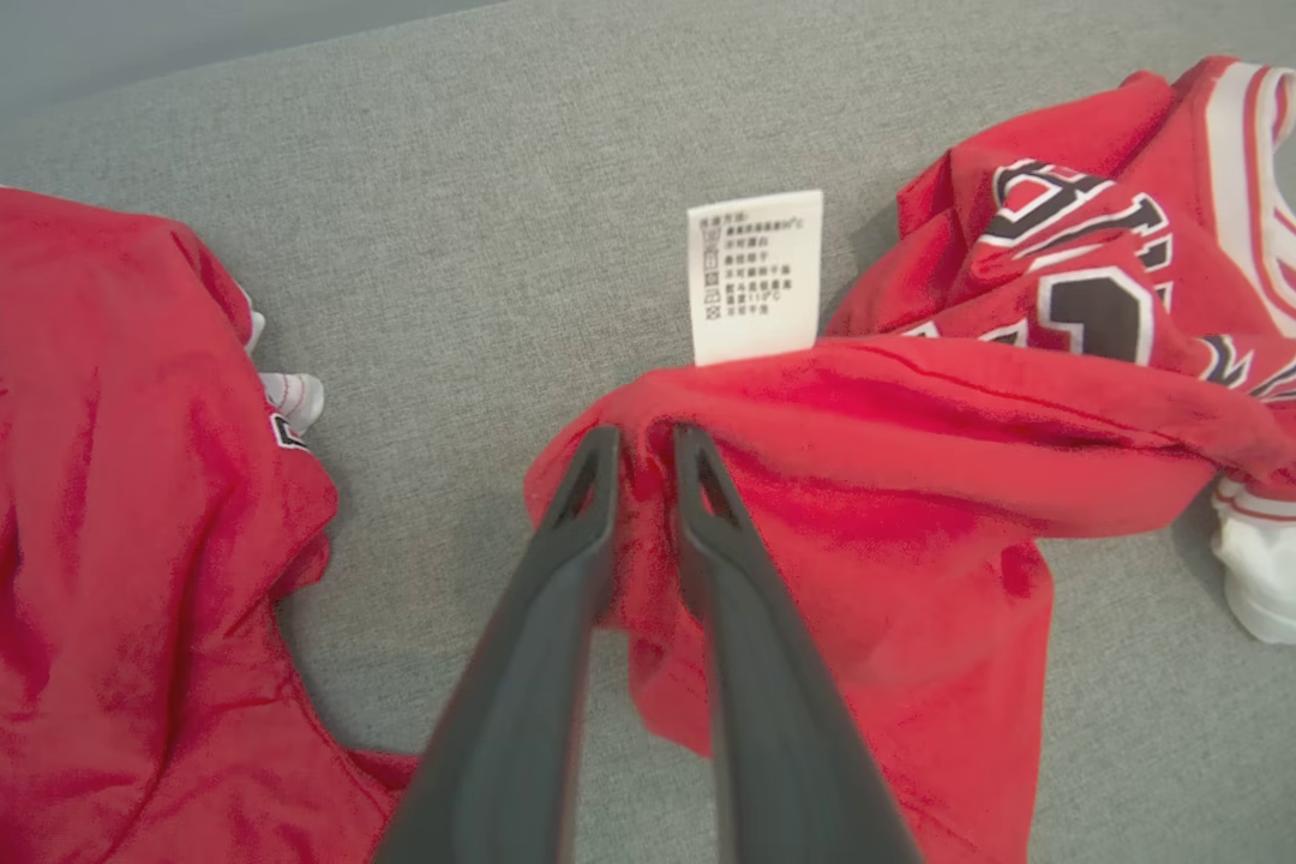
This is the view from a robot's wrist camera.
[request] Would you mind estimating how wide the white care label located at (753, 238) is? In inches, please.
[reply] From the image, the width of the white care label located at (753, 238) is estimated at 1.0 inches.
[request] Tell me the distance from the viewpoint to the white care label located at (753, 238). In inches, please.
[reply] The white care label located at (753, 238) appears at a camera distance of 4.5 inches.
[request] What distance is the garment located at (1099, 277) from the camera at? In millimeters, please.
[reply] The garment located at (1099, 277) lies at roughly 154 millimeters from the camera.
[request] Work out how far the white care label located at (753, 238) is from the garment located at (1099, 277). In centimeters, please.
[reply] From the white care label located at (753, 238) to the garment located at (1099, 277) it is 11.1 centimeters.
